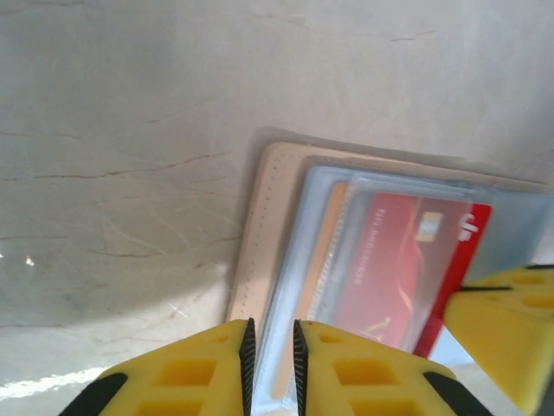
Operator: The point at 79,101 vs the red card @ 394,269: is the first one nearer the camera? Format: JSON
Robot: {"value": true}
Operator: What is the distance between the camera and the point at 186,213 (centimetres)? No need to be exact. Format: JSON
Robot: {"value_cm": 9}
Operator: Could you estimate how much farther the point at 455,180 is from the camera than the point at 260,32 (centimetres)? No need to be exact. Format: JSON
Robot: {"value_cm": 5}
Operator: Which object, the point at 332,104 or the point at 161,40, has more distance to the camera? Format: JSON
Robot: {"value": "point at 332,104"}
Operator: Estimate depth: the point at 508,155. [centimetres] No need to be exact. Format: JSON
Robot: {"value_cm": 14}
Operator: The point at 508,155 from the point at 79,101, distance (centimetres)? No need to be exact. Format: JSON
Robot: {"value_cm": 15}
